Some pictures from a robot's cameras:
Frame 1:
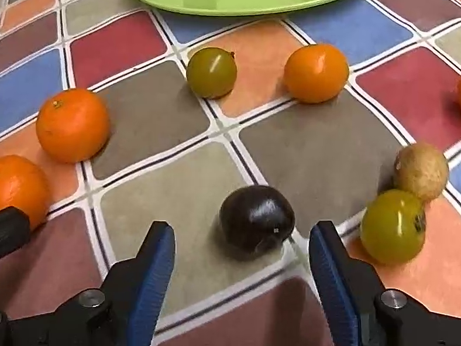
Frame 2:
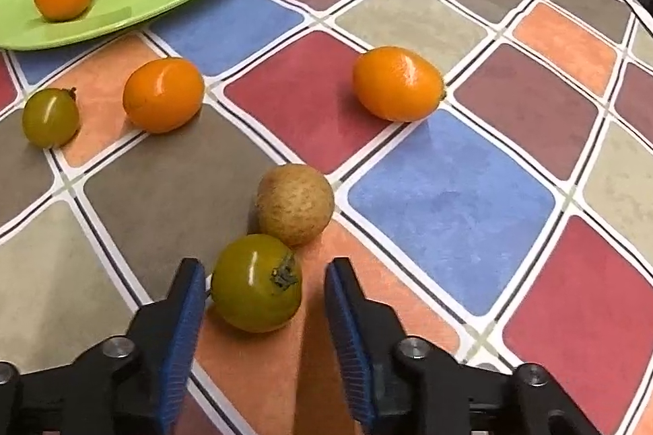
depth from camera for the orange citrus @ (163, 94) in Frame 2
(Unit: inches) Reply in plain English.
About 6.2 in from the camera.
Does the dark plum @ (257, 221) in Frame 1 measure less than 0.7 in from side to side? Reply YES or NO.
NO
